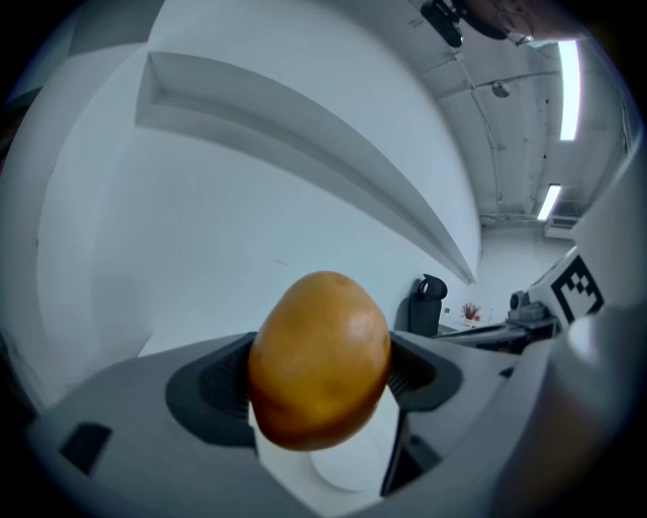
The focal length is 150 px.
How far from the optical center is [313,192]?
19.43 inches

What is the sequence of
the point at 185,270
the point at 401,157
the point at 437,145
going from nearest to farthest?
the point at 185,270 → the point at 401,157 → the point at 437,145

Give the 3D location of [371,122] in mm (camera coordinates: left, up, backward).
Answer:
(-166, 466, -406)

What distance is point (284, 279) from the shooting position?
46.8 cm

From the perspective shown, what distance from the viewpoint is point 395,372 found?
6.4cm

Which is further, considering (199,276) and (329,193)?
(329,193)

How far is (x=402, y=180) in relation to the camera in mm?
553

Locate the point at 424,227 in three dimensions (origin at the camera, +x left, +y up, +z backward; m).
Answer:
(-0.717, 0.226, -0.957)

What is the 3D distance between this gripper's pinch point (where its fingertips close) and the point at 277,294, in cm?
38.5

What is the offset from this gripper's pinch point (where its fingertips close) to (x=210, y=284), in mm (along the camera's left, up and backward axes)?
(309, -16, -243)

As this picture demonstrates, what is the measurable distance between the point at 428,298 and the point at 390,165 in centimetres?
87.6

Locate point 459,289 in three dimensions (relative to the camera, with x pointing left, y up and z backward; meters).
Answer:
(-2.379, -0.540, -2.113)

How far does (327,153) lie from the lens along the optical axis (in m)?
0.504

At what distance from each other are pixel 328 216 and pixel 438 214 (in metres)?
0.695

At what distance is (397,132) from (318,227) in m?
0.538

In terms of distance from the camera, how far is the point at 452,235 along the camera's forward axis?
0.966m

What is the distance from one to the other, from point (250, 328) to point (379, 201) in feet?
2.436

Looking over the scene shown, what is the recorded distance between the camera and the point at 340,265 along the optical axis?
0.582 metres

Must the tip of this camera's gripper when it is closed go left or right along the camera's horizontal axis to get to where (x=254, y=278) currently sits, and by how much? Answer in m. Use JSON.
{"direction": "left", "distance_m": 0.207}

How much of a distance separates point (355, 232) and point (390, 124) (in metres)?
0.476

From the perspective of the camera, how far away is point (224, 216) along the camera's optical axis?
358 millimetres

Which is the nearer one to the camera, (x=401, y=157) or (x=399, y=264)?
(x=401, y=157)

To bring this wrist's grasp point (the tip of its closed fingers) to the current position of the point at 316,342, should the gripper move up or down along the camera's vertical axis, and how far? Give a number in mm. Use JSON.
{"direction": "up", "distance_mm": 23}

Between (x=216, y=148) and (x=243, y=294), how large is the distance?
0.425 m

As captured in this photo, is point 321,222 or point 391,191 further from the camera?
point 391,191

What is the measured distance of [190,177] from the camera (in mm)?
295

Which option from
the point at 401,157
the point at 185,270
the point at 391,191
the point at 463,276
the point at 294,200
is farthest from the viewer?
the point at 463,276
